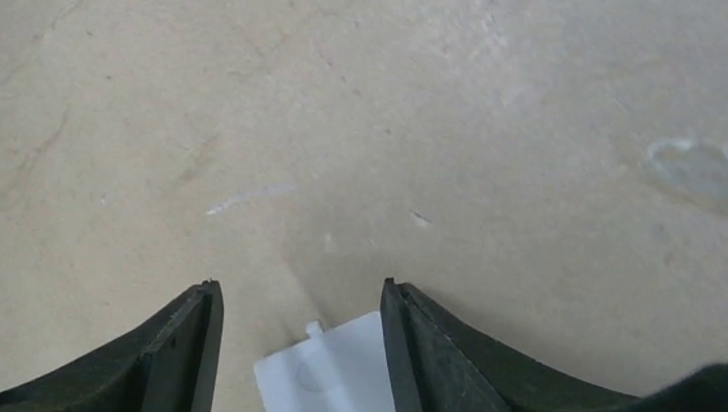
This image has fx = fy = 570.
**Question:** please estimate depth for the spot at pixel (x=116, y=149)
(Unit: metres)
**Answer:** 0.206

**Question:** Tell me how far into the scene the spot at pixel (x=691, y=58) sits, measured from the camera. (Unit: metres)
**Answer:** 0.126

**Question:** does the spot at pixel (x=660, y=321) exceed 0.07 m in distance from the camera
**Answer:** Yes

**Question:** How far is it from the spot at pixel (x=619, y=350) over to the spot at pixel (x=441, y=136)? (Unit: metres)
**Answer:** 0.065

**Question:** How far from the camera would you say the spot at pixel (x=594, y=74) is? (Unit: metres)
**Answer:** 0.135

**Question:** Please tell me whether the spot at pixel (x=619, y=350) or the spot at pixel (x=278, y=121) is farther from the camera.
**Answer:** spot at pixel (x=278, y=121)

